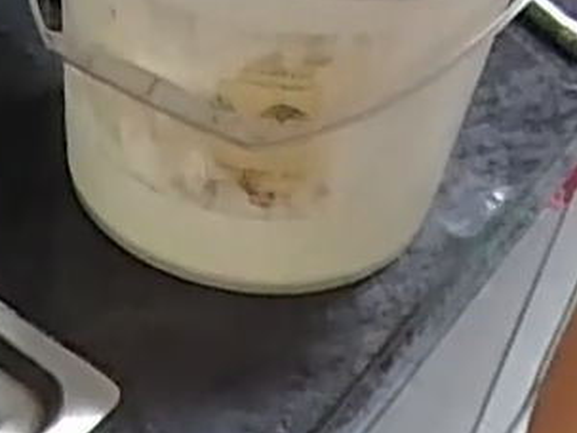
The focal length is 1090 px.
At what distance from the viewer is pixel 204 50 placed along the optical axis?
1.378ft

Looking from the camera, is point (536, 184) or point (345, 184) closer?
point (345, 184)

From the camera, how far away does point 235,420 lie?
1.480 ft

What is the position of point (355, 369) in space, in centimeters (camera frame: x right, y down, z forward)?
(2.8, 6.5, 48.2)

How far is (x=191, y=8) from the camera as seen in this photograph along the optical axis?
400 millimetres

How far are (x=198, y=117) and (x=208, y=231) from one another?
68 mm

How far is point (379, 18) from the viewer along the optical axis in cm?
39.4

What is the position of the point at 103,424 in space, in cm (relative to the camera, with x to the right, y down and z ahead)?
(-7.4, 8.2, 43.9)

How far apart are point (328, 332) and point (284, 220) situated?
0.06 m

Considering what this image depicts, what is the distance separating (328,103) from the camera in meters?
0.43

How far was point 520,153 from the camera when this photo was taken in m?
0.62

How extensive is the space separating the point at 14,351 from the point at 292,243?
12.9cm

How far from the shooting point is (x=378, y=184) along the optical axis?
1.550 feet

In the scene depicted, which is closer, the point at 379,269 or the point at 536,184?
the point at 379,269

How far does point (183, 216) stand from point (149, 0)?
0.11m

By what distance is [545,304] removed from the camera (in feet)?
4.22

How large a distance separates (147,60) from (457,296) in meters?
0.19

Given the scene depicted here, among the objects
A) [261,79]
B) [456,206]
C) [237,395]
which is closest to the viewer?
[261,79]

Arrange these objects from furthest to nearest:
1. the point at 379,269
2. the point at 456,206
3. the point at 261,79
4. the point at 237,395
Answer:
the point at 456,206, the point at 379,269, the point at 237,395, the point at 261,79

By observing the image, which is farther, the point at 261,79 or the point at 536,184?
the point at 536,184

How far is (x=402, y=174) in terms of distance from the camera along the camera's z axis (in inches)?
18.80

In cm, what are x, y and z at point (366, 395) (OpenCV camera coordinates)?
(3.2, 7.3, 46.7)

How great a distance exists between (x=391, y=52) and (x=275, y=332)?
148 millimetres
